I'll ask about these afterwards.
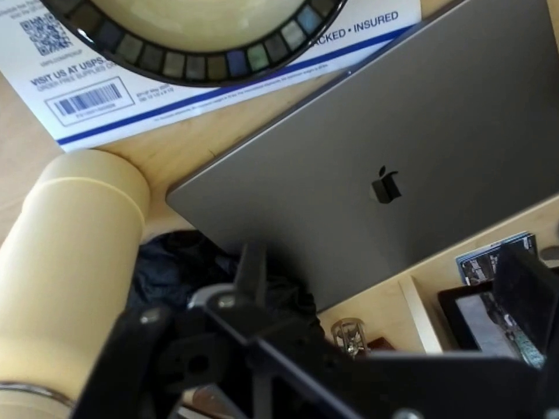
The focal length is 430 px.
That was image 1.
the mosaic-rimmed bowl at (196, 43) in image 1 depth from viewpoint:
305 millimetres
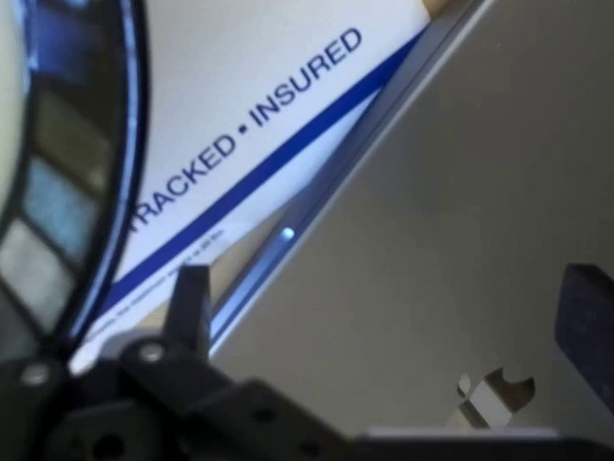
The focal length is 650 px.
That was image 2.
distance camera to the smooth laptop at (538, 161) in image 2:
207 millimetres
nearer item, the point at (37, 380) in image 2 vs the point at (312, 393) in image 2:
the point at (37, 380) in image 2
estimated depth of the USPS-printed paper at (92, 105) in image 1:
341 millimetres
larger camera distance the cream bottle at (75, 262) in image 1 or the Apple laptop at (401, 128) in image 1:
the Apple laptop
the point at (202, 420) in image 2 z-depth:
92 millimetres
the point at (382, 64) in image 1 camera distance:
337 millimetres
